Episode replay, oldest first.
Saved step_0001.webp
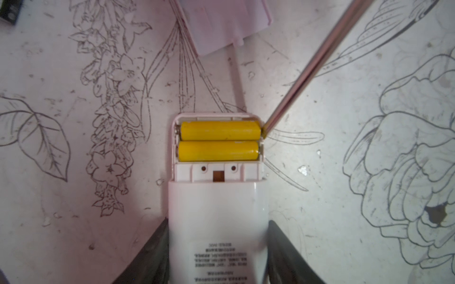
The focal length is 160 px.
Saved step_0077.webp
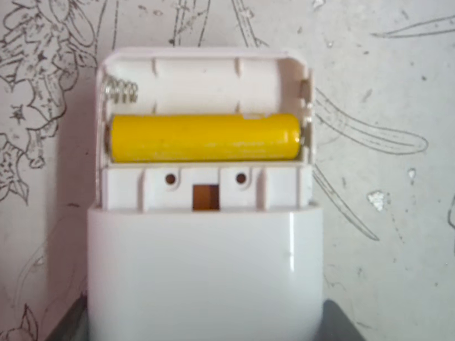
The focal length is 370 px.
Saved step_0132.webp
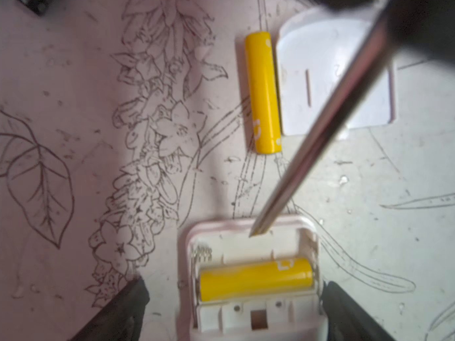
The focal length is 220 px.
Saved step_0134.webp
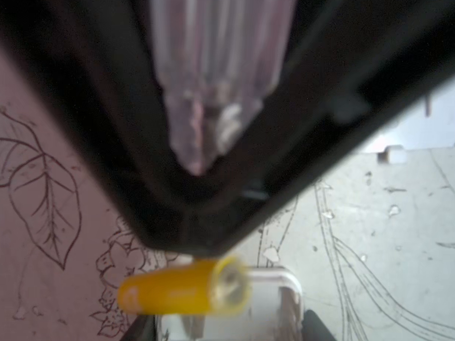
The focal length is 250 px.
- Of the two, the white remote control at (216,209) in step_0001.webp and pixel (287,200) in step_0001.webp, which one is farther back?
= pixel (287,200) in step_0001.webp
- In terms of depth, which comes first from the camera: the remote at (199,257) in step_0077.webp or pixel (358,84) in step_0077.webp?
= remote at (199,257) in step_0077.webp
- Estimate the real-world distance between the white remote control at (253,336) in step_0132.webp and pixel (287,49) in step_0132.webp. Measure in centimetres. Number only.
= 10.5
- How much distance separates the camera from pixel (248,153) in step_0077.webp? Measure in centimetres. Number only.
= 8.6
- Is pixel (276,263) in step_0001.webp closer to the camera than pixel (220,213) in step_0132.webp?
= Yes
